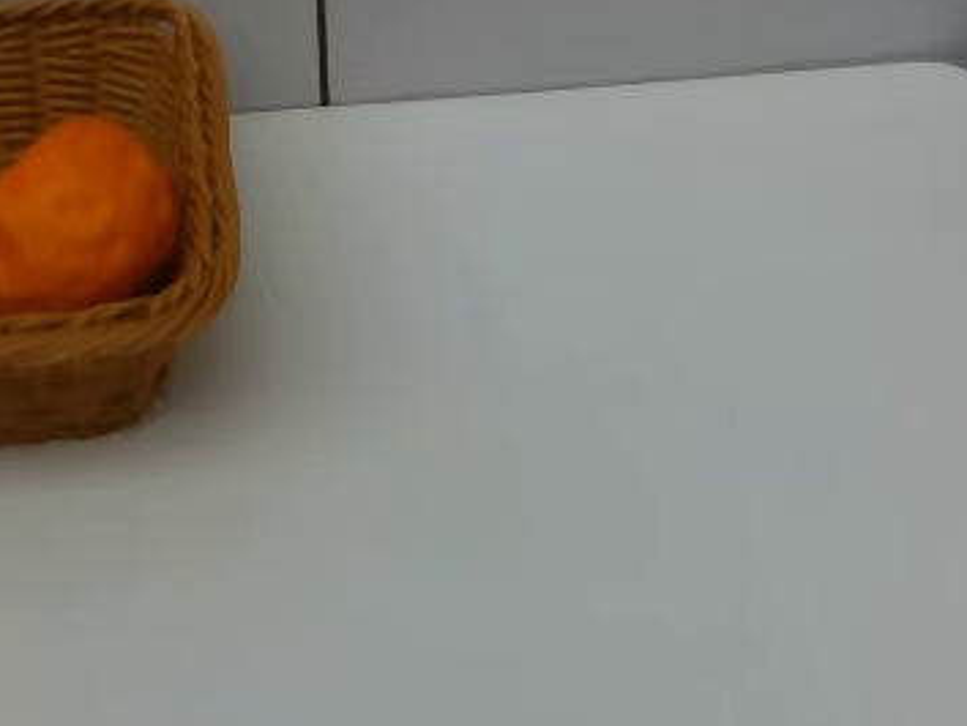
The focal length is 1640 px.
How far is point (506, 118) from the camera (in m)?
0.692
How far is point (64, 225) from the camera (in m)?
0.514
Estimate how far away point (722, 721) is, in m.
0.468
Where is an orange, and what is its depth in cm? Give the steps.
Location: (69, 230)
Opposite edges: (14, 165), (132, 293)
Span in the image = sqrt((132 - 14)**2 + (293 - 165)**2) = 174 px
Physical span ~ 5.5 cm
Depth = focal length * physical span / span in the image = 1640 * 5.5 / 174 = 51.8 cm
